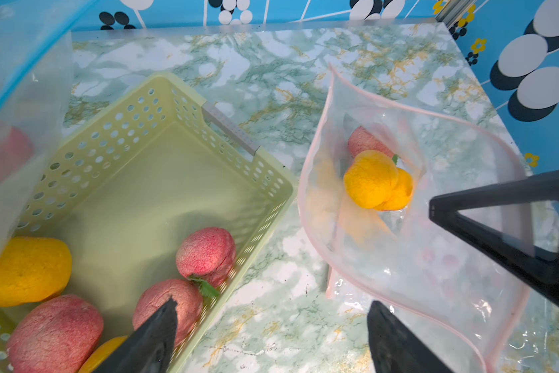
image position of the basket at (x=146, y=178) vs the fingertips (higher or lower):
higher
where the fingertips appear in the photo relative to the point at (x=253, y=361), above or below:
above
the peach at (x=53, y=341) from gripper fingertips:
23.1 cm
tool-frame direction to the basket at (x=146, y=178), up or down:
down
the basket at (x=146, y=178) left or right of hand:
left
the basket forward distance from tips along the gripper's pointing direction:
21.4 cm
